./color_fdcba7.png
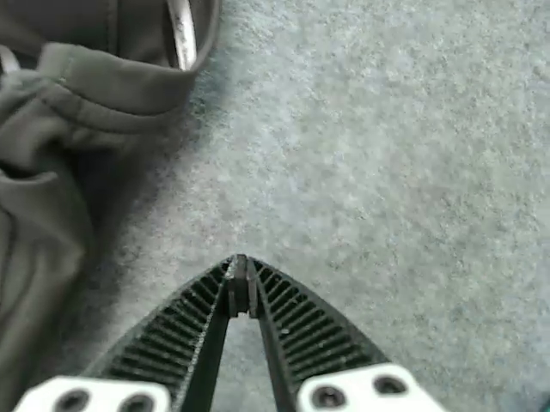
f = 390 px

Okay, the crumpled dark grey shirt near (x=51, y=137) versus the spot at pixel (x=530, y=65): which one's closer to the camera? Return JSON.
{"result": "crumpled dark grey shirt near (x=51, y=137)"}

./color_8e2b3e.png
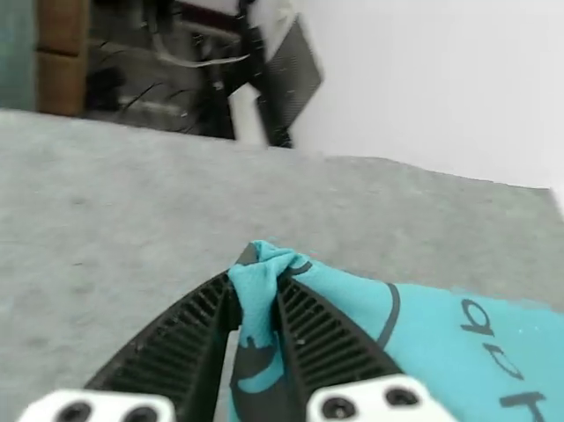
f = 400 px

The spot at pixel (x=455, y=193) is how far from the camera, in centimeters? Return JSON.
{"result_cm": 47.1}

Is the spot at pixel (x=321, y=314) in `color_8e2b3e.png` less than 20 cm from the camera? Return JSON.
{"result": true}

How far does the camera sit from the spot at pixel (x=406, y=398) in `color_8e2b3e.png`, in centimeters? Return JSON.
{"result_cm": 7.6}

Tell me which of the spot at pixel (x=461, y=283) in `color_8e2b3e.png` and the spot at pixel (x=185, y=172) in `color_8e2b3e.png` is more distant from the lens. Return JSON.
{"result": "spot at pixel (x=461, y=283) in `color_8e2b3e.png`"}

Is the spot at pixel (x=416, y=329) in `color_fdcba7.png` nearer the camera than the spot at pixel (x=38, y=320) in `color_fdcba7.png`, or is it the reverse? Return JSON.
{"result": "spot at pixel (x=38, y=320) in `color_fdcba7.png`"}

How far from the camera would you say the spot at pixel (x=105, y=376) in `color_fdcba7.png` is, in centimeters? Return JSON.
{"result_cm": 8.0}

